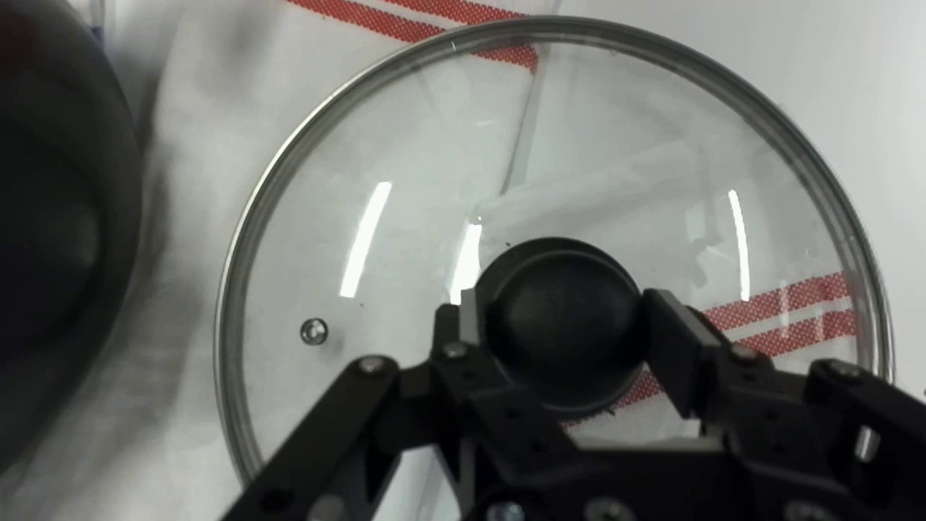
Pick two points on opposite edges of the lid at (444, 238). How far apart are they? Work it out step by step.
Actual size: about 24.3 cm
Endpoints: (224, 274), (833, 177)
Apparent size = sqrt((833 - 224)^2 + (274 - 177)^2) = 617 px
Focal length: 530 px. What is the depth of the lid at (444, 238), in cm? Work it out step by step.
Distance from the camera = focal length * actual size / apparent size = 530 * 24.3 / 617 = 20.9 cm
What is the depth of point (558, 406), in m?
0.15
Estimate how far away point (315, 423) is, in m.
0.10
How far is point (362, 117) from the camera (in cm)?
22.0
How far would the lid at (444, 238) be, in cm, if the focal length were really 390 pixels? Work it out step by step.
Distance from the camera = focal length * actual size / apparent size = 390 * 24.3 / 617 = 15.4 cm
